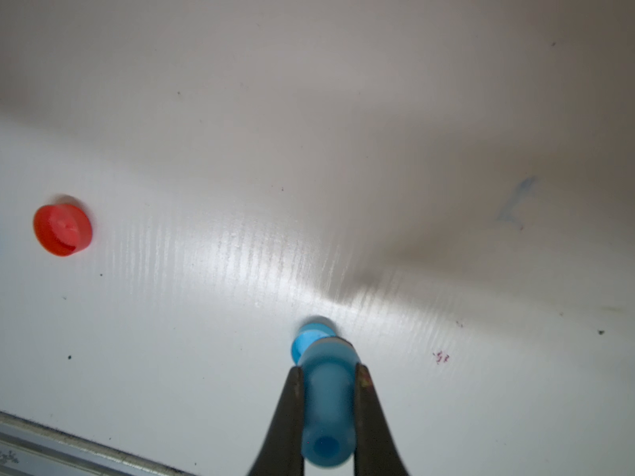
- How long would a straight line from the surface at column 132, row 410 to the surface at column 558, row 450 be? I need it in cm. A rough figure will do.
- 26 cm
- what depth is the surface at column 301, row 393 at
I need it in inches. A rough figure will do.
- 3 in
